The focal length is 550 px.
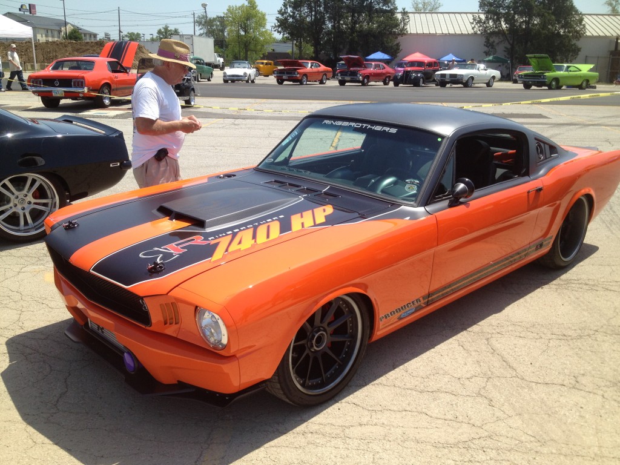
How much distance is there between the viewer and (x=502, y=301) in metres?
4.45

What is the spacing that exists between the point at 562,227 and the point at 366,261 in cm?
280

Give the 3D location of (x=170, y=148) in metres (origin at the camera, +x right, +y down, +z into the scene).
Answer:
(-1.17, -0.71, 4.64)

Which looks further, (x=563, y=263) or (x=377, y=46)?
(x=377, y=46)

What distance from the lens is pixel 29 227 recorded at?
536cm

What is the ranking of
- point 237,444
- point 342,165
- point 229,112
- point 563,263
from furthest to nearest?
point 229,112 → point 563,263 → point 342,165 → point 237,444

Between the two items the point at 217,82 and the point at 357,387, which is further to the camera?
the point at 217,82

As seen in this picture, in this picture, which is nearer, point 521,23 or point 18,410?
point 18,410

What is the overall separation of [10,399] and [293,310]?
168 centimetres

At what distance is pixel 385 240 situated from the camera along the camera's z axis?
3145 mm

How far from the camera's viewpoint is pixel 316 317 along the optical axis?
2.91 metres

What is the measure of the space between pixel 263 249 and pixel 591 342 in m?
2.48

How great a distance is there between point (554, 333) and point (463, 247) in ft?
3.28

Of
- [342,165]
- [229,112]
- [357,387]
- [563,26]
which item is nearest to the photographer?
[357,387]

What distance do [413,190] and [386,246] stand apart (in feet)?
1.99

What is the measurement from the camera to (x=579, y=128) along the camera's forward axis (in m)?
13.9

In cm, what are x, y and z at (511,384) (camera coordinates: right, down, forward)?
(121, 91, 332)

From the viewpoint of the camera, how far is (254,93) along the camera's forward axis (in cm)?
2612

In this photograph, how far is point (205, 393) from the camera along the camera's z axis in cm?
262

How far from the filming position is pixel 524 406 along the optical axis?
10.2 ft

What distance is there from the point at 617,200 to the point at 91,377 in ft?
23.2

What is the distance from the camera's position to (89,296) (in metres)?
2.98

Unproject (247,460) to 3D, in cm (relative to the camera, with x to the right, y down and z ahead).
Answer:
(-29, 108, 262)
